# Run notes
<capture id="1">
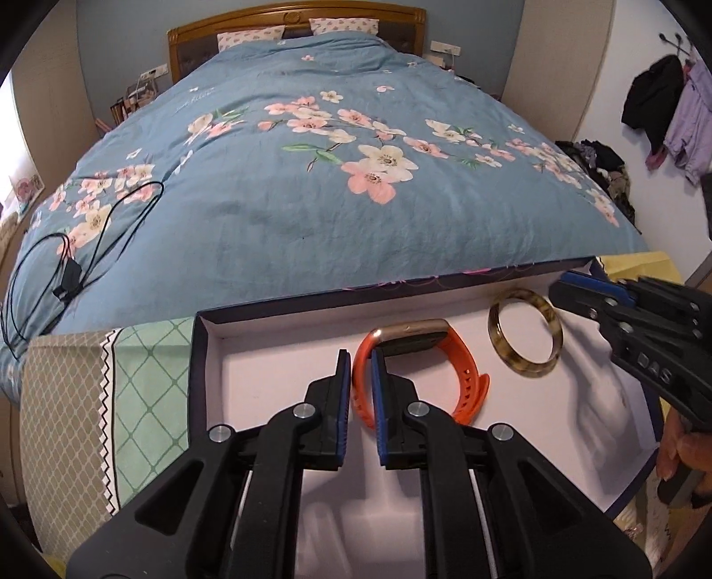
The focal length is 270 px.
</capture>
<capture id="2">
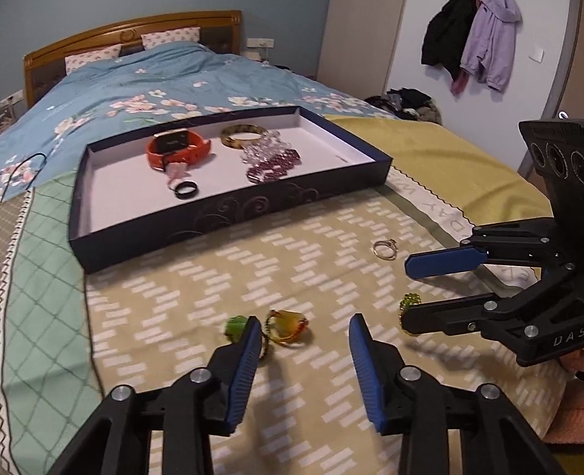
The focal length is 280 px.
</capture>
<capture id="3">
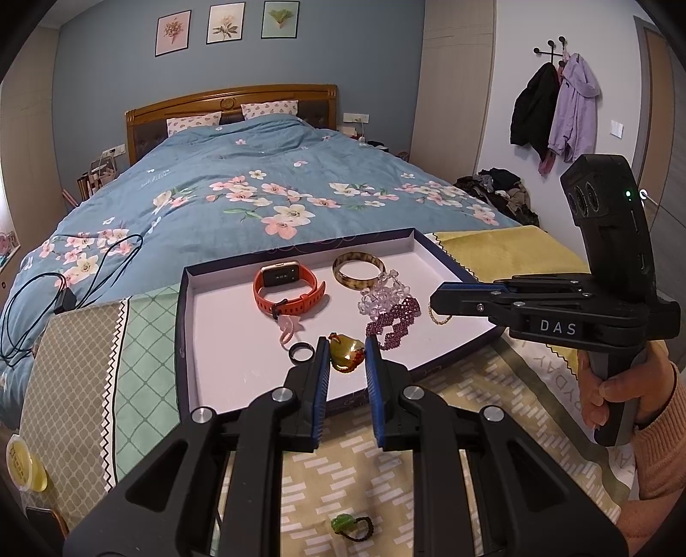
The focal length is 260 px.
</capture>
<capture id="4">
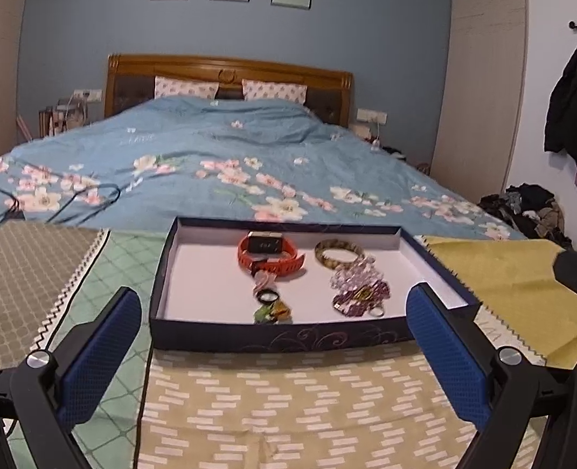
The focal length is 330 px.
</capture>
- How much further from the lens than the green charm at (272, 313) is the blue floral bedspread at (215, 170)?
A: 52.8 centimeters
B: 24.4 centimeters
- A: 52.8 centimeters
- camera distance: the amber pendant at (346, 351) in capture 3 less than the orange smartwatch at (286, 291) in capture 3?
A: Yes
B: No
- A: Yes
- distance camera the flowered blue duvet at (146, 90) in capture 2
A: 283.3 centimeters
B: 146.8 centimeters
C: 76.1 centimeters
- C: 76.1 centimeters
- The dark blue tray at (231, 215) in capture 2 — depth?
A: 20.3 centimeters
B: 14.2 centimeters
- A: 20.3 centimeters
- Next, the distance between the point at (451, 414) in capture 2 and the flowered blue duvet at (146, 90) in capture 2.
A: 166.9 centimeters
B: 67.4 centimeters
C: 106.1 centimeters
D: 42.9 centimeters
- C: 106.1 centimeters
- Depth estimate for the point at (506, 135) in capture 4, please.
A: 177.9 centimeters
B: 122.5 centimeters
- A: 177.9 centimeters
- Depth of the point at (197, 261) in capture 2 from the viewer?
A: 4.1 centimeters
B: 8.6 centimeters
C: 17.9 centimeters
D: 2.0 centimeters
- C: 17.9 centimeters
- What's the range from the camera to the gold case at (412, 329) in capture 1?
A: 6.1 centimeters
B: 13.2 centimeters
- B: 13.2 centimeters
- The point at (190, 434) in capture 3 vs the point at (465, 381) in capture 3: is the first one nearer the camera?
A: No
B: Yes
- B: Yes
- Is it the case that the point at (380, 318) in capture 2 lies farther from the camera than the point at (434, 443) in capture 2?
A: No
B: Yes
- B: Yes
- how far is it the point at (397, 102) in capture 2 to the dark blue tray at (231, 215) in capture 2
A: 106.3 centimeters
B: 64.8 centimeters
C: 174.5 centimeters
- C: 174.5 centimeters
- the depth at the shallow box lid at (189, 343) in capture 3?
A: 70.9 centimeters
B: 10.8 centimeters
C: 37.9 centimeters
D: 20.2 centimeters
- D: 20.2 centimeters
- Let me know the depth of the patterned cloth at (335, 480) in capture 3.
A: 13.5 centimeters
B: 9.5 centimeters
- A: 13.5 centimeters
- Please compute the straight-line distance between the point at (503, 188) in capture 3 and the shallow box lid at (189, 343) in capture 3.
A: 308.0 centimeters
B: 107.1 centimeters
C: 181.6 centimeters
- C: 181.6 centimeters
